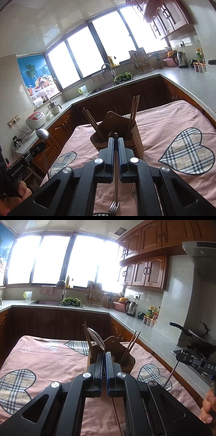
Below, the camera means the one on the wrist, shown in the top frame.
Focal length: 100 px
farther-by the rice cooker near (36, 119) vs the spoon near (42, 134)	36 inches.
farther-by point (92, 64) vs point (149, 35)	22 inches.
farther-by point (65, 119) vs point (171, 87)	23 inches.
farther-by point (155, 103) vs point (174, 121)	36 inches.
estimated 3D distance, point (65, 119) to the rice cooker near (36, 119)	18 inches.
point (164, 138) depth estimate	14 inches.
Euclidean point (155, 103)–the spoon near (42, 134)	54 inches.
